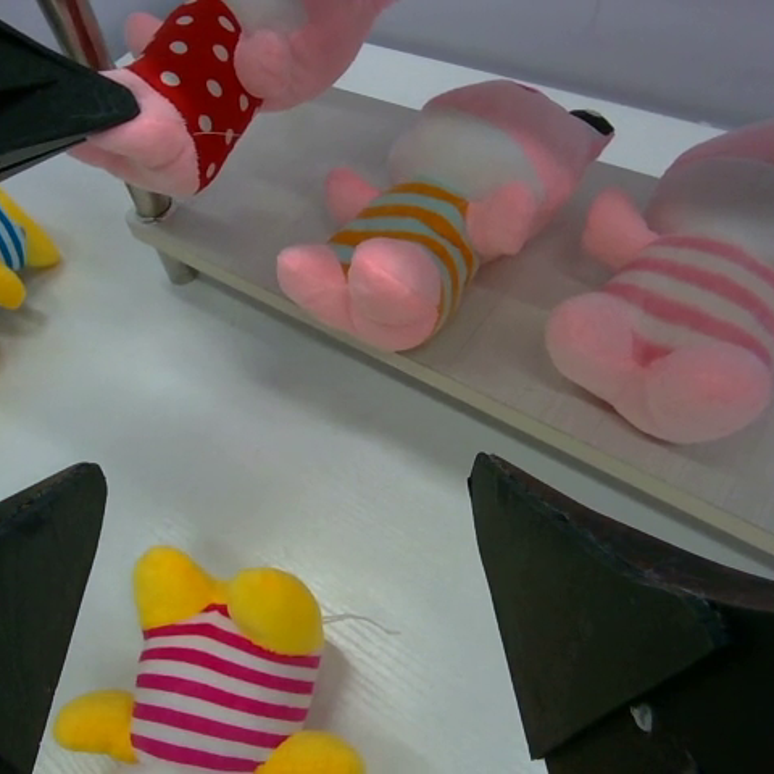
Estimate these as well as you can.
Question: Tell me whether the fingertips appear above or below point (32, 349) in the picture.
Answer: The fingertips appear below point (32, 349) in the picture.

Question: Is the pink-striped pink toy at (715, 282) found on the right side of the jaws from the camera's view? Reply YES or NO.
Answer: YES.

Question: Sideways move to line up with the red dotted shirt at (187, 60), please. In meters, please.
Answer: It's 0.049 m left.

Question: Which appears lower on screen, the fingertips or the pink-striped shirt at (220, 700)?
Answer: The pink-striped shirt at (220, 700) is lower in the photo.

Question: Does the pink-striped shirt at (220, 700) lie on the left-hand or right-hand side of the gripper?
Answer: I'd say left.

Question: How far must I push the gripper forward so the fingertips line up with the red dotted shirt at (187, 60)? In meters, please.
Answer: Estimated 0.224 m.

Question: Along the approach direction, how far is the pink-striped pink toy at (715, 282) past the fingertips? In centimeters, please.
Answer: Around 12.3 cm to go.

